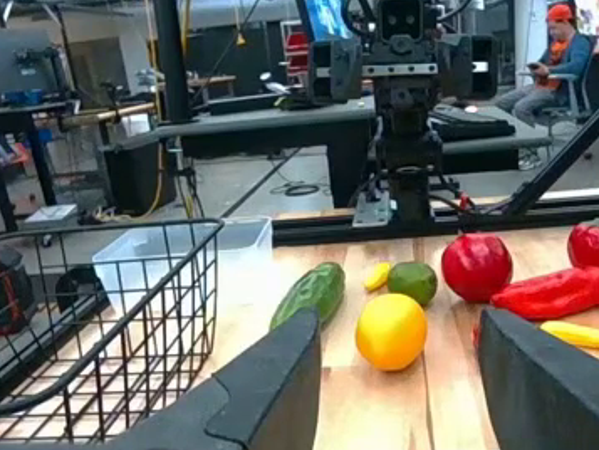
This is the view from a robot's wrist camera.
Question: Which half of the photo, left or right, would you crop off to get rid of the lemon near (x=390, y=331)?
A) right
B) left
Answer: A

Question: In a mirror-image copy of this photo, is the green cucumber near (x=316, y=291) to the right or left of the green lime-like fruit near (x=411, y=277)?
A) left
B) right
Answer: B

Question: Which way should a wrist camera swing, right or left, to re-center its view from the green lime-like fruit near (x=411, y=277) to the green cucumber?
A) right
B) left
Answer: B

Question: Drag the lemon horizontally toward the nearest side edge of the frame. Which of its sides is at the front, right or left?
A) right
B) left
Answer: A

